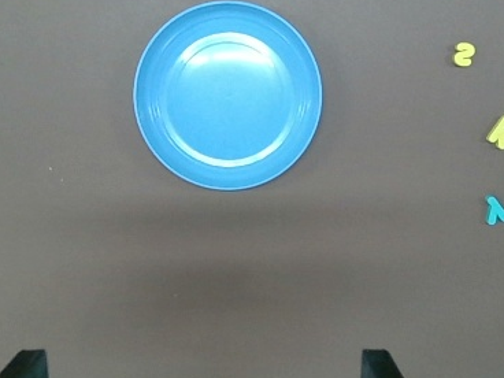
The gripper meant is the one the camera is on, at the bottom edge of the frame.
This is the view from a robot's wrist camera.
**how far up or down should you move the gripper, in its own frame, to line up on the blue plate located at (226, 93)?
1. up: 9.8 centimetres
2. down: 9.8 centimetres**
1

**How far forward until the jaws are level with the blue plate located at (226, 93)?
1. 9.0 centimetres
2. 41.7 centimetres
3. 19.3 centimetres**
2

